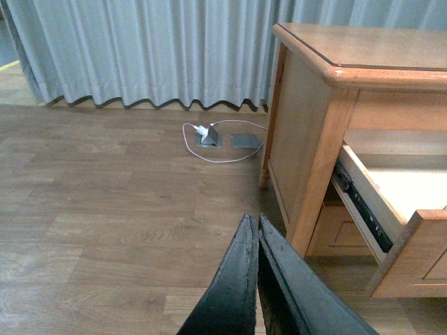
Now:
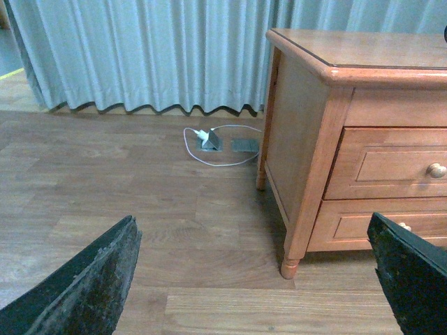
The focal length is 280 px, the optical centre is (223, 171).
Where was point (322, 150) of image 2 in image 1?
[324, 152]
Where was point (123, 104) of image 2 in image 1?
[121, 98]
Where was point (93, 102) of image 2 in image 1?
[91, 96]
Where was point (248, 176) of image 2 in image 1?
[248, 173]
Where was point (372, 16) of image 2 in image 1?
[376, 9]
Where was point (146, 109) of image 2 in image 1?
[144, 104]
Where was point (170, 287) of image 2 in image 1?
[169, 287]
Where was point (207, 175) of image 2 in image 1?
[206, 172]
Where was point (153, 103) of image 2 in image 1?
[151, 97]
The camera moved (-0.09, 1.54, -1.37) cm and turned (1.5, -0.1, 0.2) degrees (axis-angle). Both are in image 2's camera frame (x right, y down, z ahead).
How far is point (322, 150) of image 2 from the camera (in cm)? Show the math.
In image 1: (324, 152)
Lens distortion: small
Corrected for the turn = (324, 152) rotated by (-1.5, 0.1, -0.2) degrees = (324, 159)
Parallax in y = 159 - 150 = 9 px, too small to triangulate
Depth ~ 45.4 cm
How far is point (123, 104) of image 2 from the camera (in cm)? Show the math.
In image 1: (121, 98)
Lens distortion: small
Corrected for the turn = (121, 98) rotated by (-1.5, 0.1, -0.2) degrees = (122, 106)
Parallax in y = 106 - 104 = 2 px, too small to triangulate
Depth ~ 149.9 cm
